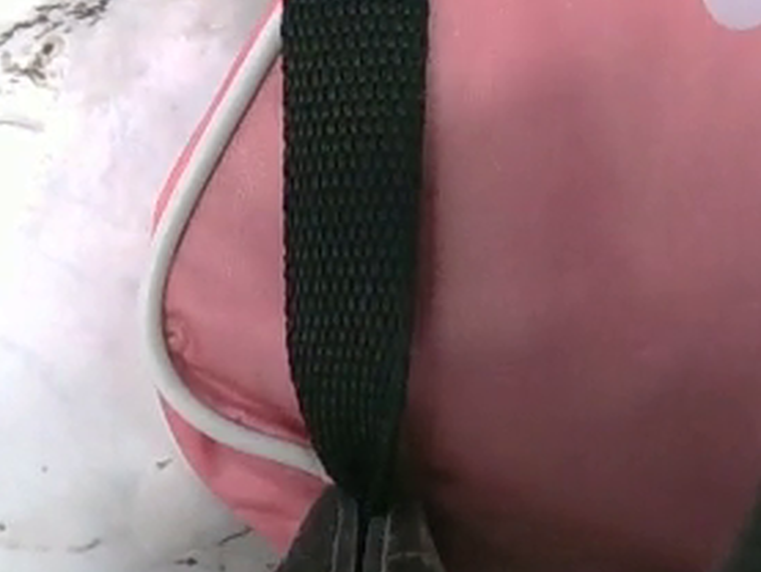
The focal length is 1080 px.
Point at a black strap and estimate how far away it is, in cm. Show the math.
Position in the image: (355, 119)
Edges: (283, 104), (423, 110)
Size in the image = √((423 - 283)² + (110 - 104)²) = 140 px
Actual size ≈ 1.9 cm
Distance = focal length · actual size / size in the image = 1080 · 1.9 / 140 = 14.7 cm
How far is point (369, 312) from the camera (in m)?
0.141
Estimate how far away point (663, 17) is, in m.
0.141
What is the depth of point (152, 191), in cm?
15.6
